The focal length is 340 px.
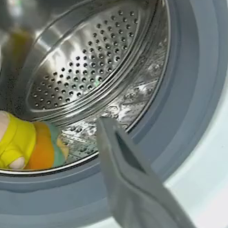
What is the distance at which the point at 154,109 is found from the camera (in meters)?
0.365

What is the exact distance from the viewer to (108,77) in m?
0.713

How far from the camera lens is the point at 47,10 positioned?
62.3 centimetres

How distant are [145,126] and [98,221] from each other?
11.3 cm

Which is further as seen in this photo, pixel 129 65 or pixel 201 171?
pixel 129 65

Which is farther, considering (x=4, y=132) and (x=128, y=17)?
(x=128, y=17)

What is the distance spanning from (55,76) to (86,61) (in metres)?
0.070

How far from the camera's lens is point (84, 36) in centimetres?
67.1

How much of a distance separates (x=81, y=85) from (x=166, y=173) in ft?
1.298

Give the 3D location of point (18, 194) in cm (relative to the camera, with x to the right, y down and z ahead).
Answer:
(-11.2, 9.5, 38.3)

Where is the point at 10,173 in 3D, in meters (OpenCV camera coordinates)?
(-0.132, 0.077, 0.416)

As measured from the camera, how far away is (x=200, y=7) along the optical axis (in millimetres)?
280

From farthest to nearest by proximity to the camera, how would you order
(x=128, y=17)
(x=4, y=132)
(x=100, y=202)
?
(x=128, y=17)
(x=4, y=132)
(x=100, y=202)

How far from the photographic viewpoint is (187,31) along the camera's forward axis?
303 millimetres

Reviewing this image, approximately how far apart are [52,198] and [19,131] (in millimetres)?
176

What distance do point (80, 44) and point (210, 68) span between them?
0.409m

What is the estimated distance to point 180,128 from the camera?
0.334 m

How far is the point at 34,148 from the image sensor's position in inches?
20.90

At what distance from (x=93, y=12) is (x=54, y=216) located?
0.427m

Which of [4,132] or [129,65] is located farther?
[129,65]

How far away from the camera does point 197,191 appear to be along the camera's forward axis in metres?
0.376

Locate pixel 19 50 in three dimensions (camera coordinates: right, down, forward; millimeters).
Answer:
(-185, -126, 643)

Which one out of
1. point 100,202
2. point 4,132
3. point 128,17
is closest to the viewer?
point 100,202
